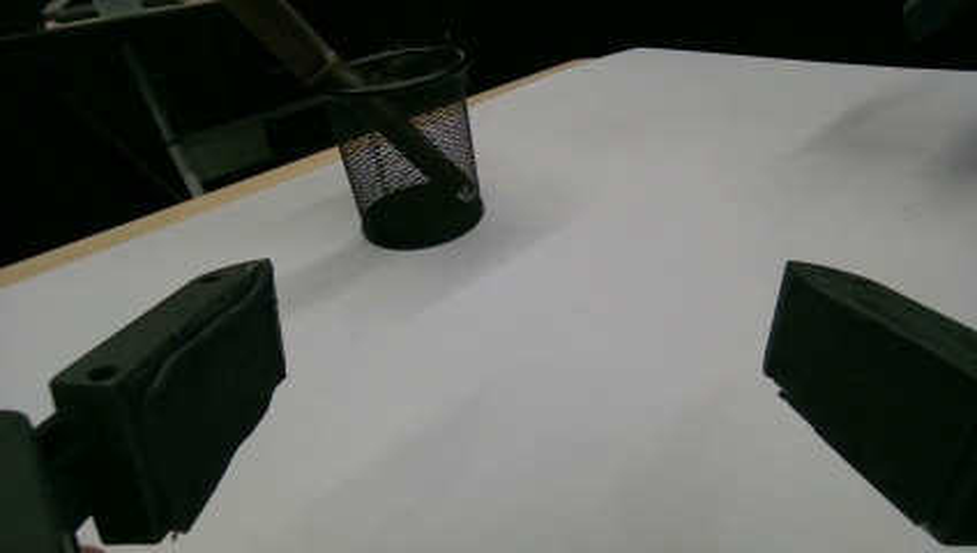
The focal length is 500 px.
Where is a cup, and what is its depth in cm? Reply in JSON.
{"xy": [397, 116], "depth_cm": 26.7}
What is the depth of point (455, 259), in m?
0.297
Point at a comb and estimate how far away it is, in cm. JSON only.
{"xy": [275, 24], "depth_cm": 24.4}
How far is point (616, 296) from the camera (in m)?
0.253
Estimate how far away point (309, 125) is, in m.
1.397
